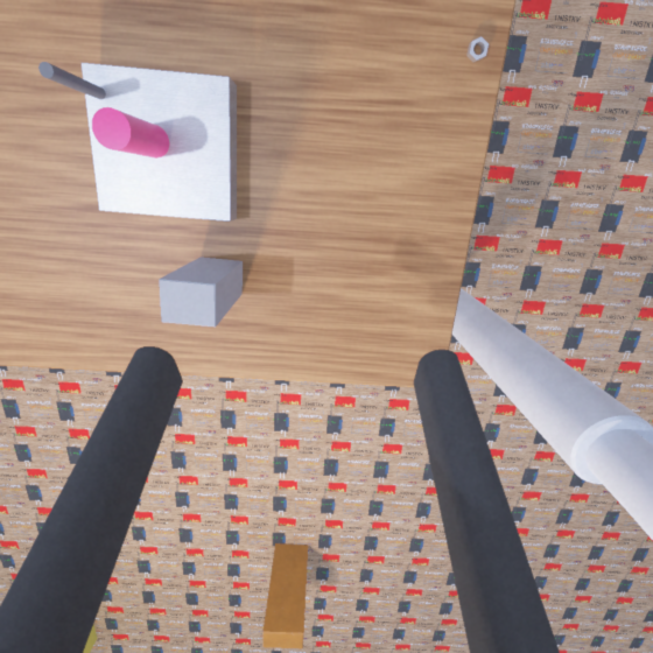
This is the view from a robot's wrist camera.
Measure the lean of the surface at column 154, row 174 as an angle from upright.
90°.

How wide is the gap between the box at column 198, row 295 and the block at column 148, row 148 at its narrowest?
3.6 cm.

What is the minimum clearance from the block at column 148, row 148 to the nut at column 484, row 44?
18.2 cm.

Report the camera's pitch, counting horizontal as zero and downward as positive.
70°.

